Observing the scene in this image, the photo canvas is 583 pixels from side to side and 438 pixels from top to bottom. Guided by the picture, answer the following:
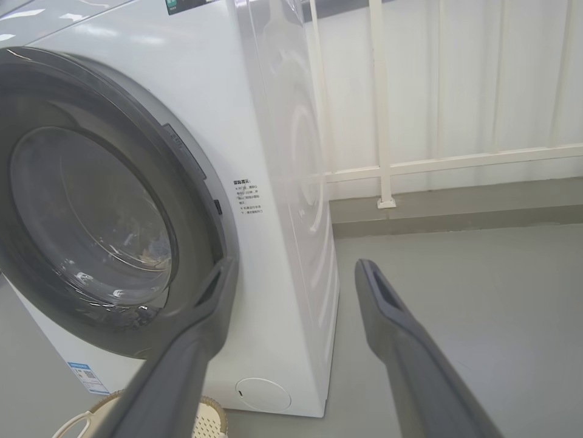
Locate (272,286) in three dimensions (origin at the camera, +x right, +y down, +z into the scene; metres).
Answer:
(-0.028, 0.098, 0.427)

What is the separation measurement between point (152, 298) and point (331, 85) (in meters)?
1.04

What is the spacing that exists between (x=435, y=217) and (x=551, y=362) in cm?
62.9

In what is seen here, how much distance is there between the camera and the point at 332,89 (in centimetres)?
120.3

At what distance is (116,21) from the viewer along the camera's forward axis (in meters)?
0.32

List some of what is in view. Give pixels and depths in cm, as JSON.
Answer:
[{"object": "machine", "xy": [276, 121], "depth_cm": 40.3}, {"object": "white railing", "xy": [446, 162], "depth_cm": 118.6}]

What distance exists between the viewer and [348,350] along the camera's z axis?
706 millimetres

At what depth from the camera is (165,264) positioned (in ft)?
1.58

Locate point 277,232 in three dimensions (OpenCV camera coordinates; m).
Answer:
(-0.020, 0.017, 0.389)

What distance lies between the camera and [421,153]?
123.4cm

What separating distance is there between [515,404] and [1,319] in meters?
1.74

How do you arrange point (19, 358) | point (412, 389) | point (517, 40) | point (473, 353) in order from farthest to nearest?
point (517, 40) > point (19, 358) > point (473, 353) > point (412, 389)

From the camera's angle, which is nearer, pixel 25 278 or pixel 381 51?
pixel 25 278

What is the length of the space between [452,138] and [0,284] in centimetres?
227.5

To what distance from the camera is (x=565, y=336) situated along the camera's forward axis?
2.049 feet

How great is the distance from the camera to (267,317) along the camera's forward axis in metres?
0.45

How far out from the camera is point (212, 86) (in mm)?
332

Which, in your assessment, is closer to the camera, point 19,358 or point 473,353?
point 473,353
